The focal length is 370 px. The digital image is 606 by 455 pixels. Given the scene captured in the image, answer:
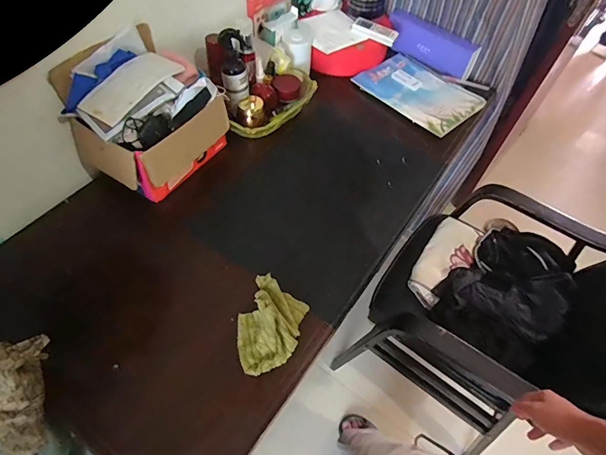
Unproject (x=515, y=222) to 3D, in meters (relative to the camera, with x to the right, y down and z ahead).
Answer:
(0.943, -0.022, 1.664)

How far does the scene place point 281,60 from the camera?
0.92m

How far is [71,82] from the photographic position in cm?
65.4

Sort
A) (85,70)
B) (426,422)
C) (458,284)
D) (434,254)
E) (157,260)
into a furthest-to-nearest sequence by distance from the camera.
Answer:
(426,422) → (434,254) → (458,284) → (157,260) → (85,70)

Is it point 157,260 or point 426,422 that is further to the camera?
point 426,422

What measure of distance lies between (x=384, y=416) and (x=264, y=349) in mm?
832

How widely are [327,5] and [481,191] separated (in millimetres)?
692

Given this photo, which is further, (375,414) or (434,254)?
(375,414)

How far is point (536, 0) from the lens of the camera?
0.88 metres

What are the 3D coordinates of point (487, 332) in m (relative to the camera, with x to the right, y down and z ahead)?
(0.440, 0.251, 0.895)

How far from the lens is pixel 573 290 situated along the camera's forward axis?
0.95 m

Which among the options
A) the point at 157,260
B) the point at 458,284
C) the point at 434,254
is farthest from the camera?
the point at 434,254

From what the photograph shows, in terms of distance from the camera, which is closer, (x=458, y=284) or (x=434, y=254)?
(x=458, y=284)

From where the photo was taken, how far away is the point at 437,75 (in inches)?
40.21

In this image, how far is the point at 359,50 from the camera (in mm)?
987

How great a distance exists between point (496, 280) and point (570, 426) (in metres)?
0.57

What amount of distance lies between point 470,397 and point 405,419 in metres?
0.36

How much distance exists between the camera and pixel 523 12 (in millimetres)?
895

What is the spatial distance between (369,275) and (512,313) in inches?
17.59

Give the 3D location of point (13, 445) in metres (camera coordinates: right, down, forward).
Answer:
(-0.383, 0.289, 0.496)

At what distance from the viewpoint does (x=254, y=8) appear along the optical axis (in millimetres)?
890

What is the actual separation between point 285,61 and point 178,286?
0.60m

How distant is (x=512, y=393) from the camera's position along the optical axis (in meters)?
0.75
